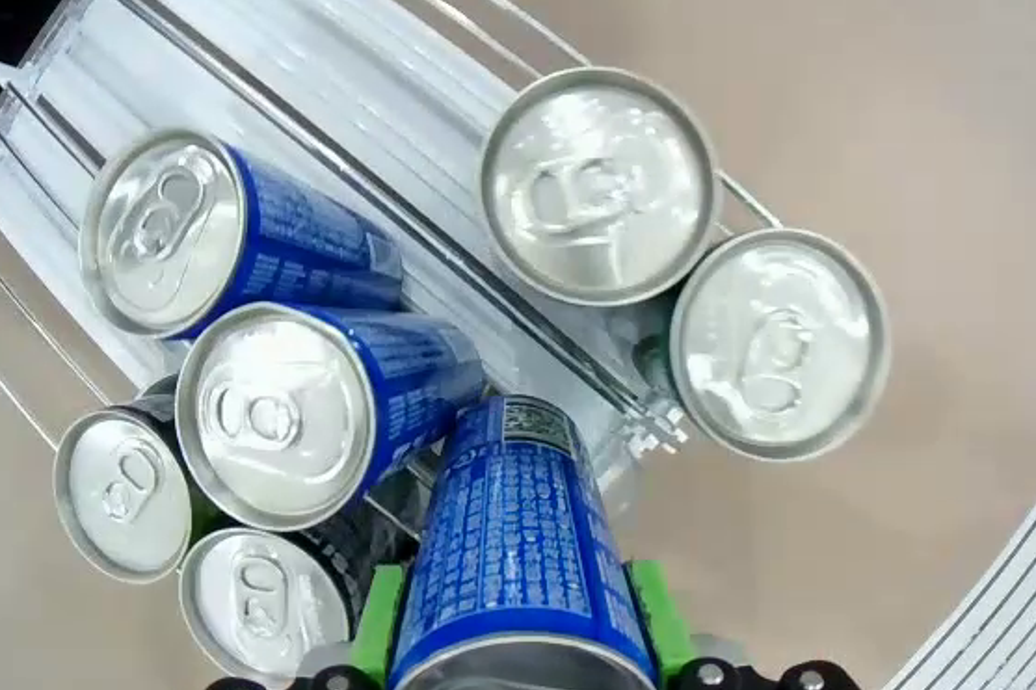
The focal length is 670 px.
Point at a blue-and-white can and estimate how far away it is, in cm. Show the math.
Location: (305, 404)
Opposite edges: (258, 304), (380, 477)
Apparent span = sqrt((380 - 258)^2 + (477 - 304)^2) = 212 px
Real span ≈ 4.8 cm
Depth = focal length * real span / apparent span = 670 * 4.8 / 212 = 15.2 cm
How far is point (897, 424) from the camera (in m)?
0.284
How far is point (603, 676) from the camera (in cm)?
10.1
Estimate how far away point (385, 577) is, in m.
0.141
